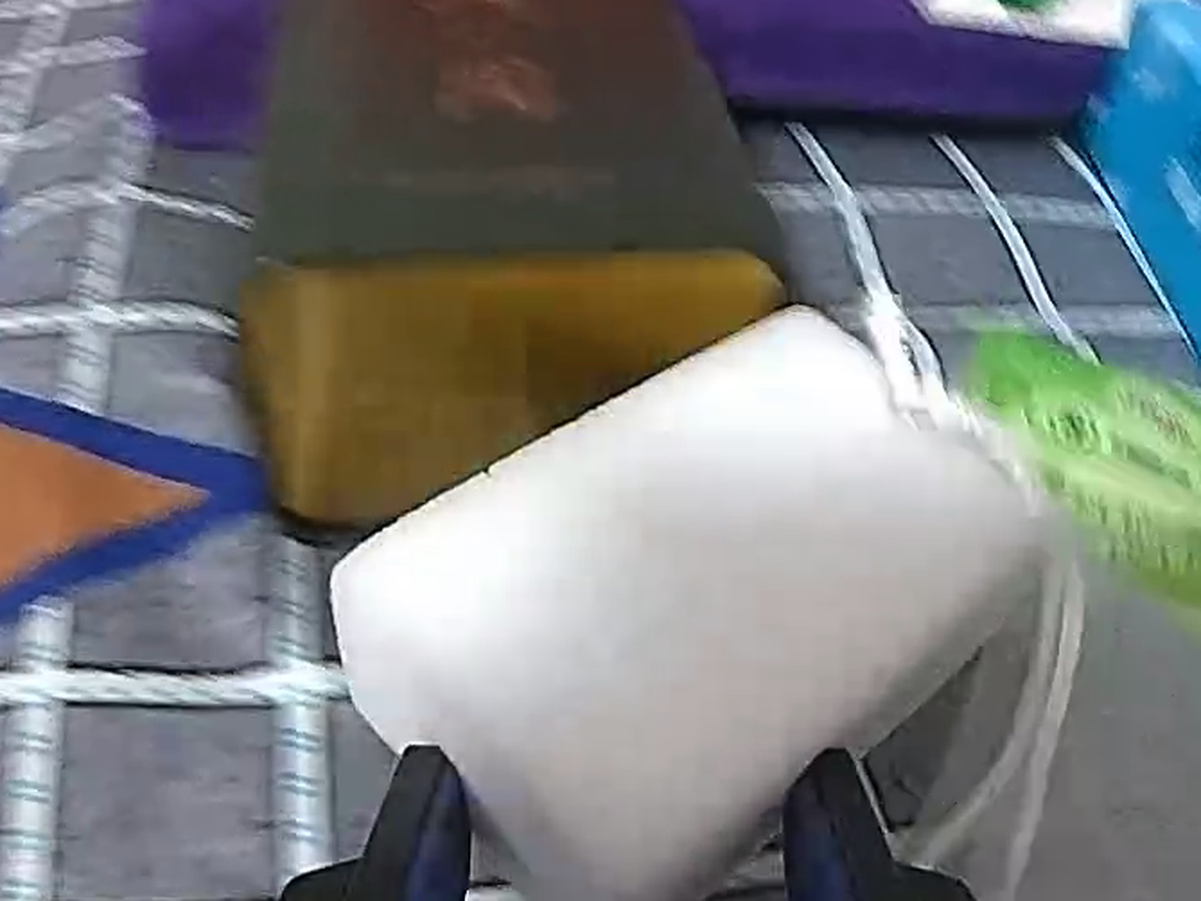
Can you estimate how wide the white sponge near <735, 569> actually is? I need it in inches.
1.9 in
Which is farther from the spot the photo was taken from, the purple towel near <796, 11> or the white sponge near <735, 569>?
the purple towel
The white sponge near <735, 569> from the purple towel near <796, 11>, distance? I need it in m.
0.186 m
